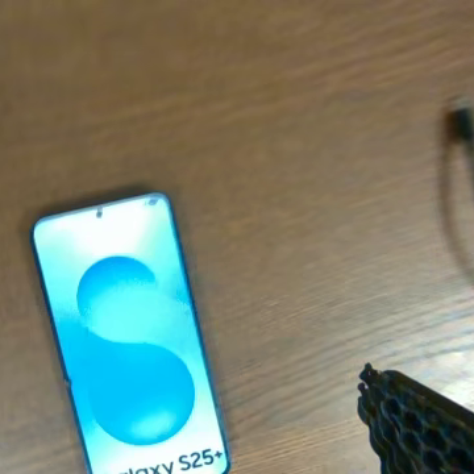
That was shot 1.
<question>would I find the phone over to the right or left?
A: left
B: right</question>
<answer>A</answer>
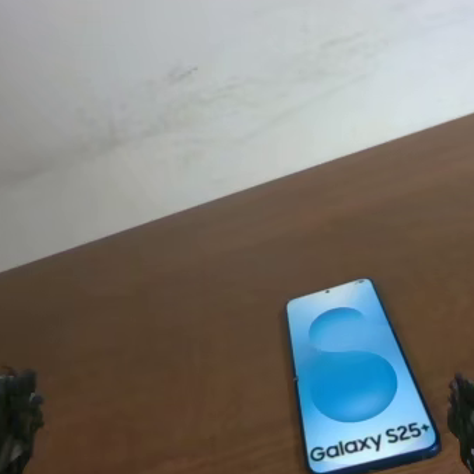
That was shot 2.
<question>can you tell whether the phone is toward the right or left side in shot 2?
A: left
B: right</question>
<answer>B</answer>
